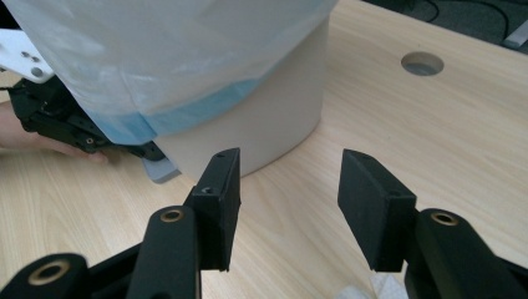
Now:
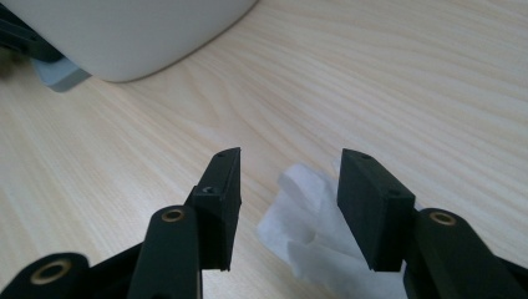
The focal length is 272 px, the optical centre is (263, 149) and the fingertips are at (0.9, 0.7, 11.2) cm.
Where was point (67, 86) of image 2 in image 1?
[164, 180]
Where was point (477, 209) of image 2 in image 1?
out of view
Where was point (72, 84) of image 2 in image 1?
[168, 178]
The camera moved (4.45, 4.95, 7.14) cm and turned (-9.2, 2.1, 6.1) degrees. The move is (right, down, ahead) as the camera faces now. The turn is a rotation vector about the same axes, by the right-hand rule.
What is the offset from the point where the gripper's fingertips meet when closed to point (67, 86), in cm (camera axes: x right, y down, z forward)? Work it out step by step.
In image 1: (164, 180)
Lens distortion: small
Corrected for the turn = (164, 180) rotated by (9.2, -2.1, -6.1) degrees = (155, 147)
Parallax in x = 155 - 67 = 88 px
Pixels from centre = 155 - 263 = -108 px
Depth = (focal length · move right - pixels from centre · move ahead) / parallax = (272 · 4.45 - (-108) · 7.14) / 88 = (1210.4 - (-771.12)) / 88 = 1981.52 / 88 = 22.5 cm
Right of the camera ≈ -16.4 cm
Down from the camera ≈ -5.3 cm
Offset = (right, down, depth) - fingertips = (-16.4, -5.3, 22.5) - (0.9, 0.7, 11.2) = (-17.3, -6.0, 11.3) cm
Would closing now pinch that exact spot? no
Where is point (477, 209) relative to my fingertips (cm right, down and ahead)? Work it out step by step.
In image 1: out of view, so can't triangulate
Estimated depth ≈ 13.2 cm
Right of the camera = (x - centre x) · depth / focal length = (477 - 263) · 13.2 / 272 = 10.4 cm
Down from the camera = (y - centre y) · depth / focal length = (209 - 149) · 13.2 / 272 = 2.9 cm
Offset = (right, down, depth) - fingertips = (10.4, 2.9, 13.2) - (0.9, 0.7, 11.2) = (9.5, 2.2, 2.0) cm
Would closing now pinch that exact spot? no
